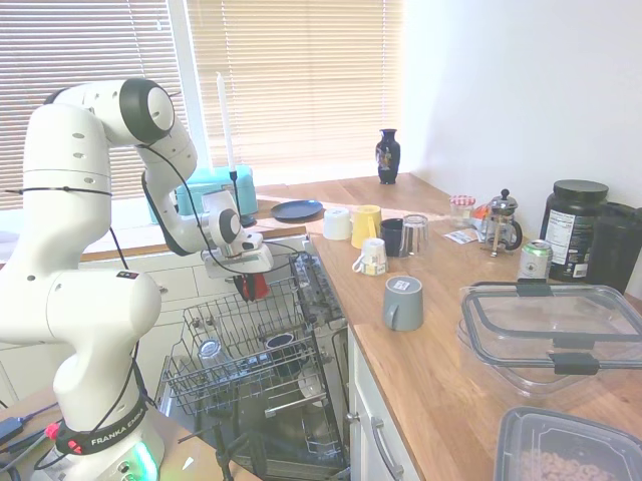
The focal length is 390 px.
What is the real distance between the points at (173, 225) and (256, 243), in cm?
23.6
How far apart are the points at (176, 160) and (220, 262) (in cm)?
41.8
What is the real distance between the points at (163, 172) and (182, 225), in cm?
17.3
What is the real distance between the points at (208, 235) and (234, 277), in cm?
22.7
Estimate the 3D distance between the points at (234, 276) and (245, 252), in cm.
10.3
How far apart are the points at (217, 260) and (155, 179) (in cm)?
35.3
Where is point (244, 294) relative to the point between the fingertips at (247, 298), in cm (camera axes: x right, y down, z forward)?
-0.6, -1.4, -1.5
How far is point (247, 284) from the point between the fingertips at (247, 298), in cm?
5.5
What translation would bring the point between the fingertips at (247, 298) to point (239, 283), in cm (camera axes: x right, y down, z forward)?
-1.8, -4.9, -3.2
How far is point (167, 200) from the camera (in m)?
0.872
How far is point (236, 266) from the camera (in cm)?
113.0
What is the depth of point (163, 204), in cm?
88.0
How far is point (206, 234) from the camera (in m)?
0.962
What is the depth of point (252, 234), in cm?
111.9
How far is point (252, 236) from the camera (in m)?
1.107
